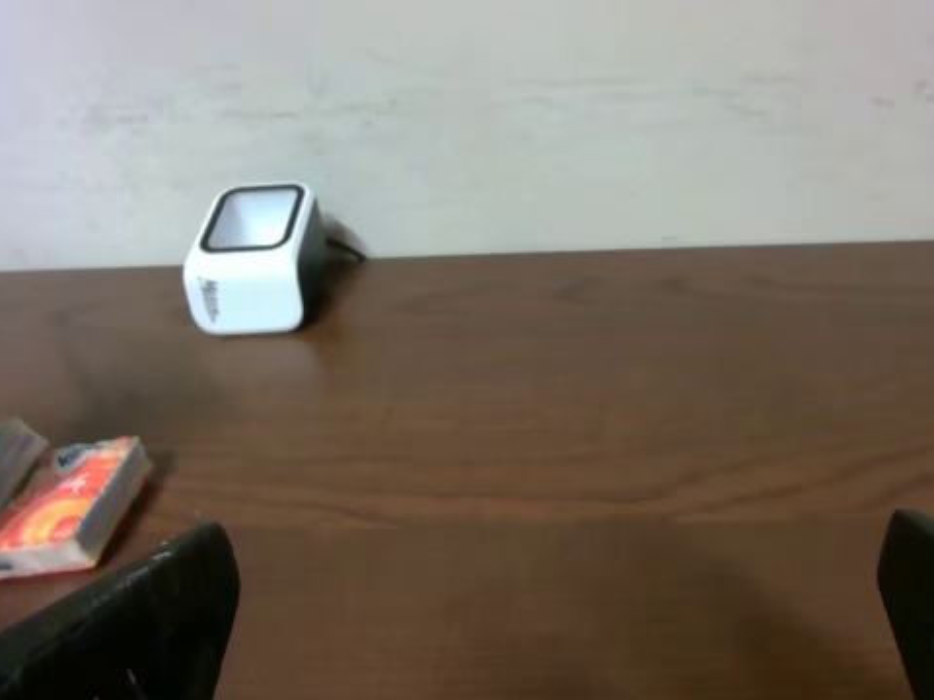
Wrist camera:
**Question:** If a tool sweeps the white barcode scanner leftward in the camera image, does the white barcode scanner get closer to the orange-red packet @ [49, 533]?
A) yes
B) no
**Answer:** A)

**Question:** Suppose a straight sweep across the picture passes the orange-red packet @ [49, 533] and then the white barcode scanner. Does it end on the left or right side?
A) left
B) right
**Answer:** B)

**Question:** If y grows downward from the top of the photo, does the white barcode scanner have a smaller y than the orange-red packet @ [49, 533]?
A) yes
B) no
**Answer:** A)

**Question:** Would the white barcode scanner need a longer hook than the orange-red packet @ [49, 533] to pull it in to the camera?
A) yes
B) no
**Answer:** A)

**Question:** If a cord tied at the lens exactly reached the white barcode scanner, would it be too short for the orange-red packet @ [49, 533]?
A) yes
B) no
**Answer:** B)

